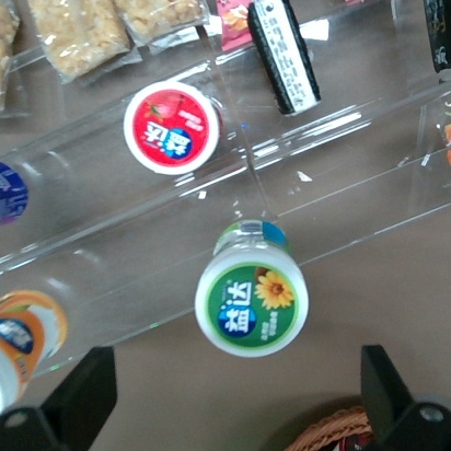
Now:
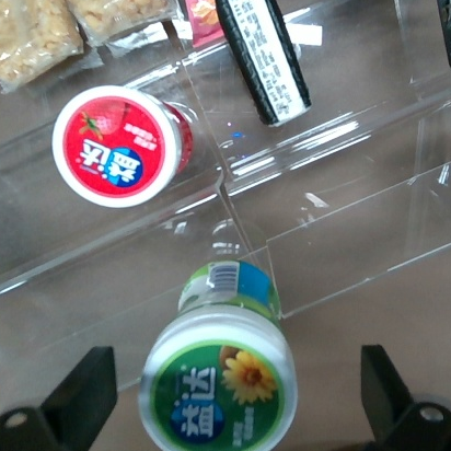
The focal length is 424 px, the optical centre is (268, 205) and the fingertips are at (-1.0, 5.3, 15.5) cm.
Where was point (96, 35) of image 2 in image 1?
[142, 37]
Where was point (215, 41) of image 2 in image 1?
[242, 45]
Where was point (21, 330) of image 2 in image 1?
[88, 271]
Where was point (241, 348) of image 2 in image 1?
[269, 269]
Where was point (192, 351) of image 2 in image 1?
[234, 270]
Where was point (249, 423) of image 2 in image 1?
[273, 323]
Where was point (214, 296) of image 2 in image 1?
[245, 239]
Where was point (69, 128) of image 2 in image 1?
[137, 113]
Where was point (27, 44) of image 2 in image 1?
[85, 43]
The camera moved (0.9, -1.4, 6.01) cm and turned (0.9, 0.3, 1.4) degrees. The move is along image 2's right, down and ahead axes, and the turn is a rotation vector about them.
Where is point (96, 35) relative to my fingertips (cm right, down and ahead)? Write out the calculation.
In image 1: (142, 37)
Lens distortion: small
Corrected for the turn = (142, 37) rotated by (-0.9, -0.3, -1.4) degrees = (136, 48)
Parallax in x = 136 − 96 = 40 px
Pixels from centre = 136 − 268 = -132 px
Depth = (focal length × move right − pixels from centre × move ahead) ÷ parallax = (424 × 0.9 − (-132) × 6.01) ÷ 40 = (381.6 − (-793.32)) ÷ 40 = 1174.92 ÷ 40 = 29.4 cm
Right of the camera ≈ -12.1 cm
Down from the camera ≈ -12.0 cm
From the fingertips = (right, down, depth) − fingertips = (-12.1, -12.0, 29.4) − (-1.0, 5.3, 15.5) = (-11.1, -17.3, 13.9) cm
Is that point where the fingertips would close? no
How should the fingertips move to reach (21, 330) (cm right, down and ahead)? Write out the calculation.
In image 1: (88, 271)
Lens distortion: small
Corrected for the turn = (88, 271) rotated by (-0.9, -0.3, -1.4) degrees = (87, 282)
Parallax in x = 87 − 21 = 66 px
Pixels from centre = 87 − 268 = -181 px
Depth = (focal length × move right − pixels from centre × move ahead) ÷ parallax = (424 × 0.9 − (-181) × 6.01) ÷ 66 = (381.6 − (-1087.81)) ÷ 66 = 1469.41 ÷ 66 = 22.3 cm
Right of the camera ≈ -13.2 cm
Down from the camera ≈ 6.7 cm
From the fingertips = (right, down, depth) − fingertips = (-13.2, 6.7, 22.3) − (-1.0, 5.3, 15.5) = (-12.2, 1.4, 6.8) cm
Is that point where the fingertips would close? no
